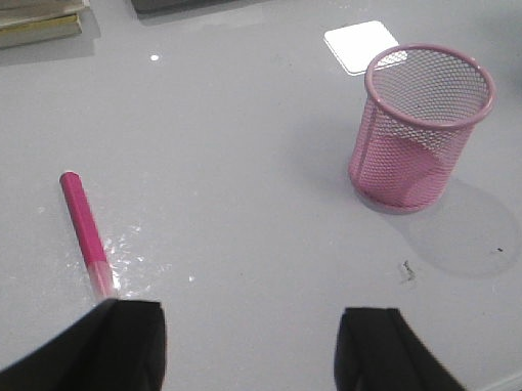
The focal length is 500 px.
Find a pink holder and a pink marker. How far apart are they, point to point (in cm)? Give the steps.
Pink holder: at (430, 92), depth ≈ 38.9 cm
Pink marker: at (93, 253), depth ≈ 36.5 cm
Gap across the image ≈ 28.0 cm
Depth gap = 38.9 − 36.5 = 2.4 cm
Straight-line distance = √(gap across the image² + depth gap²) = √(28.0² + 2.4²) = 28.1 cm
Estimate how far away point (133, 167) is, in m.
0.431
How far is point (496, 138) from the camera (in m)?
0.453
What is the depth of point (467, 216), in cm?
40.4
